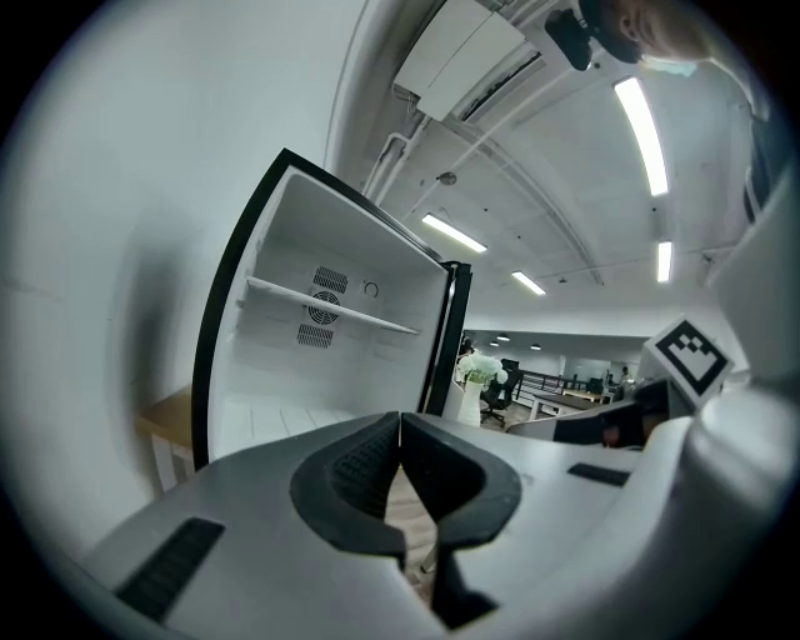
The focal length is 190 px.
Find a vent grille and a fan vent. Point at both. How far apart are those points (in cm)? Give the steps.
Vent grille: pixel (329, 279), depth ≈ 46.3 cm
Fan vent: pixel (320, 316), depth ≈ 44.9 cm
Difference across the image ≈ 9.8 cm
Depth difference = 46.3 − 44.9 = 1.4 cm
Total distance = √(difference across the image² + depth difference²) = √(9.8² + 1.4²) = 9.9 cm
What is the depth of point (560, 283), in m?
4.253
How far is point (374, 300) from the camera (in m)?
0.560
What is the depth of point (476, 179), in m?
2.467
